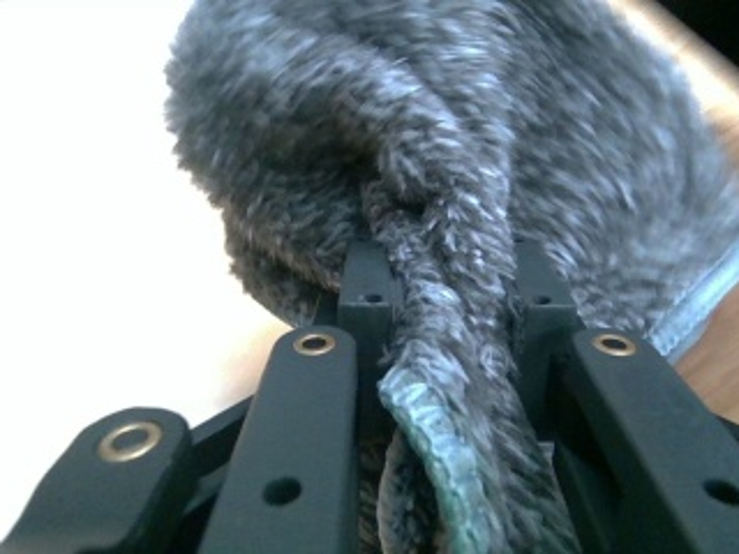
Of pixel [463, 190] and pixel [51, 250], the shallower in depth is pixel [463, 190].
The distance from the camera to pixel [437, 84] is 99mm.
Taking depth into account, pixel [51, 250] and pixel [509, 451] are 230mm apart.
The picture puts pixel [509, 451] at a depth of 78mm.
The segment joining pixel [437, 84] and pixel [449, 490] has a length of 75mm.
